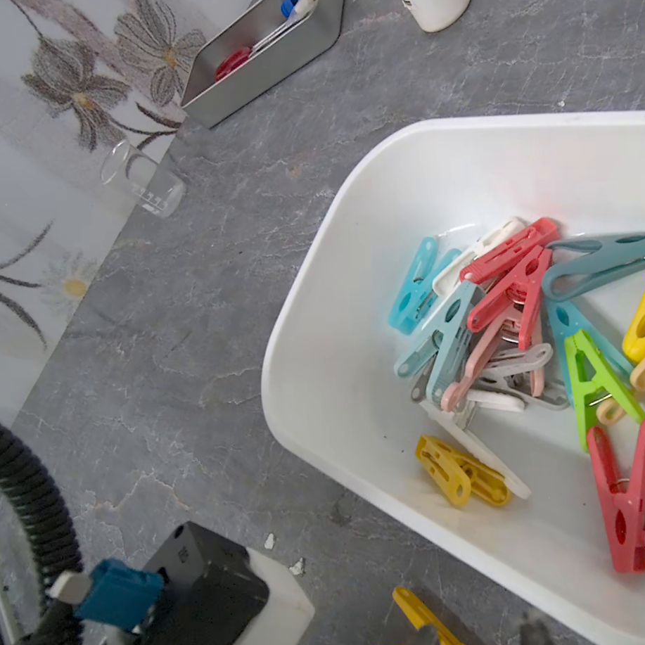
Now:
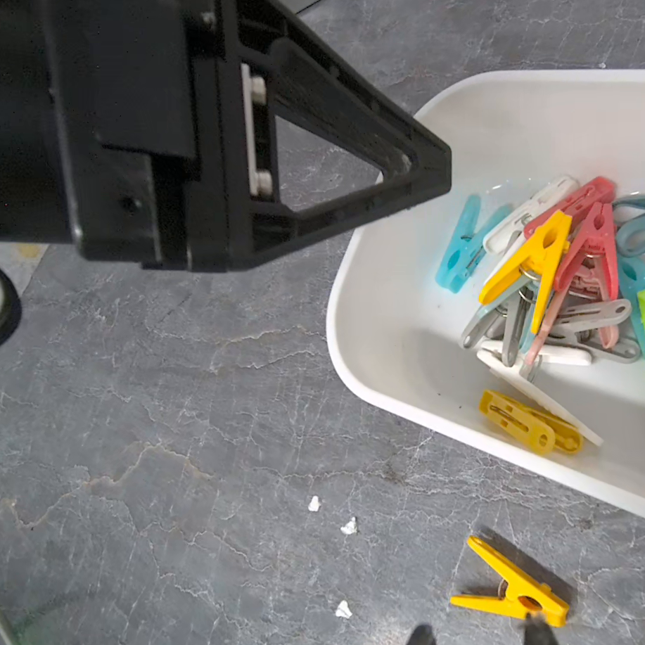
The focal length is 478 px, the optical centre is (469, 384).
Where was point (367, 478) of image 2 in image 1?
[316, 519]
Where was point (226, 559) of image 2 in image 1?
hidden
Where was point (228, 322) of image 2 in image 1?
[218, 359]
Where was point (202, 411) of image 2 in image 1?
[189, 443]
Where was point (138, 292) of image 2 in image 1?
[151, 329]
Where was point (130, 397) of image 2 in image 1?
[134, 428]
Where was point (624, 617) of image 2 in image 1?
out of view
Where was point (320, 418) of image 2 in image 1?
[283, 455]
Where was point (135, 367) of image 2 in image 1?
[141, 399]
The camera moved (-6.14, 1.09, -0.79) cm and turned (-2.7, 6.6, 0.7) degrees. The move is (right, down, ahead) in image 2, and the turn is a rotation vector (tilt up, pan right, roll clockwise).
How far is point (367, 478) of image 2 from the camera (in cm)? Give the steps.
In image 1: (316, 519)
Lens distortion: small, but non-square pixels can throw off triangulation
Estimated depth ≈ 28.0 cm
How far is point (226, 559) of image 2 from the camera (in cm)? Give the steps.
In image 1: hidden, so can't triangulate
Estimated depth ≈ 30.6 cm
